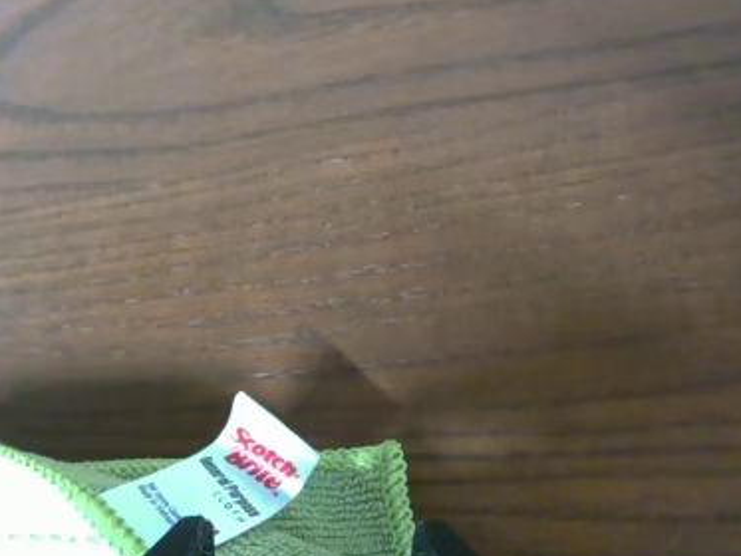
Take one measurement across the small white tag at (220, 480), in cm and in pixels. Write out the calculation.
Real size ≈ 3.8 cm
Endpoints: (141, 538), (289, 430)
Size in pixels = √((289 - 141)² + (538 - 430)²) = 183 px
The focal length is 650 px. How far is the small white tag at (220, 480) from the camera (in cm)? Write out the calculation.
Distance = focal length × real size / size in pixels = 650 × 3.8 / 183 = 13.5 cm
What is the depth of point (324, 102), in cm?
17.5
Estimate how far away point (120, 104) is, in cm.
20.0
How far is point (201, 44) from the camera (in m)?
0.197
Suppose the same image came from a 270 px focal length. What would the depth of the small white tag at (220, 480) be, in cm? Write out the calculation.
Distance = focal length × real size / size in pixels = 270 × 3.8 / 183 = 5.6 cm
